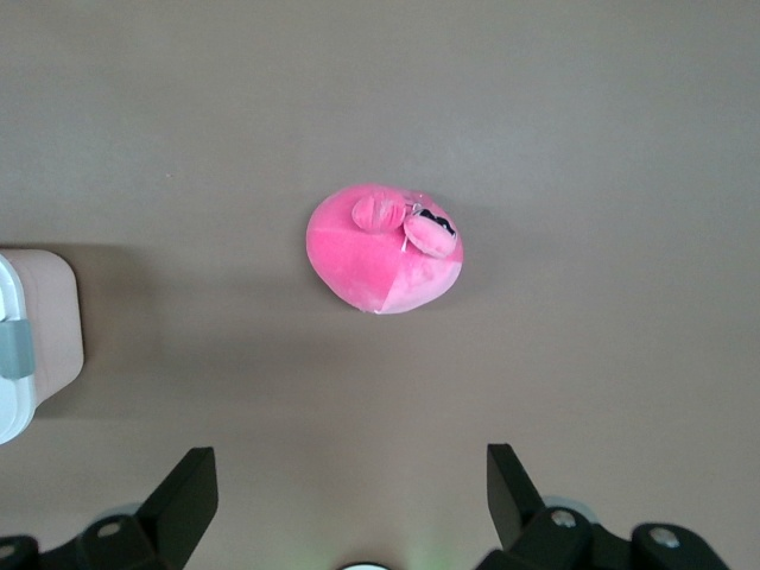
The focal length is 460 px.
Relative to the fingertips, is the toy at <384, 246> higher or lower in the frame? higher
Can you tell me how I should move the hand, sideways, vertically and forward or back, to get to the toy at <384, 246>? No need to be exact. right 15 mm, up 65 mm, forward 319 mm
